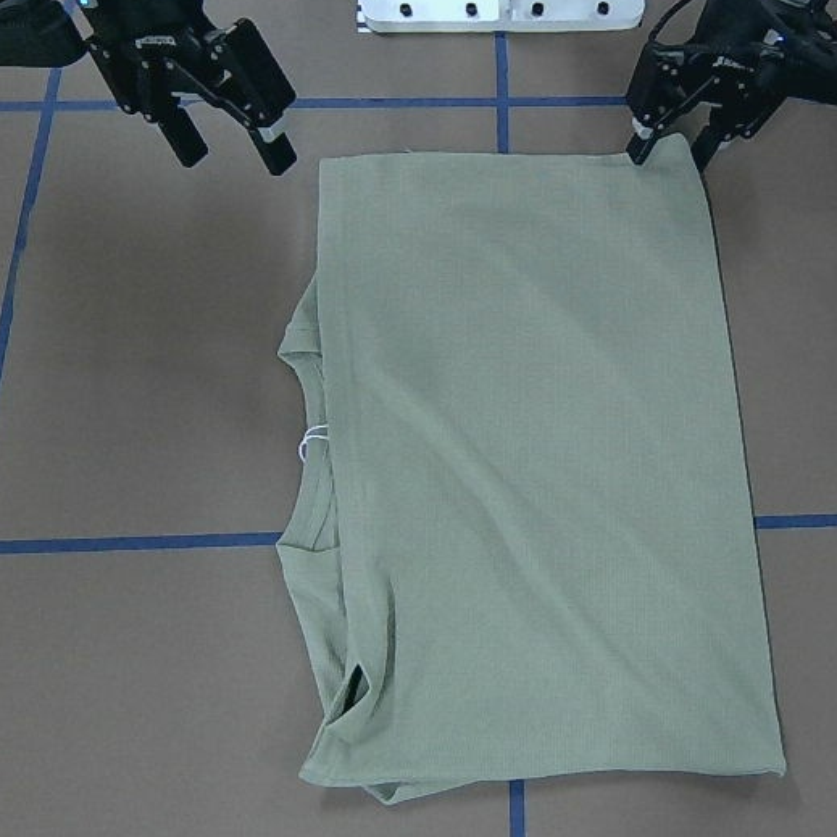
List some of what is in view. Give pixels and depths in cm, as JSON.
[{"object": "olive green long-sleeve shirt", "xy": [520, 528], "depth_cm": 80.8}]
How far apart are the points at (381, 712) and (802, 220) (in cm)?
53.1
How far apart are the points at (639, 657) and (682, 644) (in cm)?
3.3
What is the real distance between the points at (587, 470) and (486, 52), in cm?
42.0
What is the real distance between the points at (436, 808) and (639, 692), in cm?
15.8
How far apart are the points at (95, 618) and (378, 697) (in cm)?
21.2
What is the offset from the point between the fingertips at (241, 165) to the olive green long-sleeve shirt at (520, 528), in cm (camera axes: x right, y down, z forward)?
19.3, 25.8, 3.0
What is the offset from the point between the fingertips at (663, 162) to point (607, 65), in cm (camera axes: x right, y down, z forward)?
-4.7, -10.2, 6.6
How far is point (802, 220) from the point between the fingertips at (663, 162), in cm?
13.0
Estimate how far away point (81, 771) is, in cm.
75.0
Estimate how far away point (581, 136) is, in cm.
98.6
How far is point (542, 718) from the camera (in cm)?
76.5
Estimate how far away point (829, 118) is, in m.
1.009
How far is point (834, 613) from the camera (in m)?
0.817
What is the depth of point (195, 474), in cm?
84.2
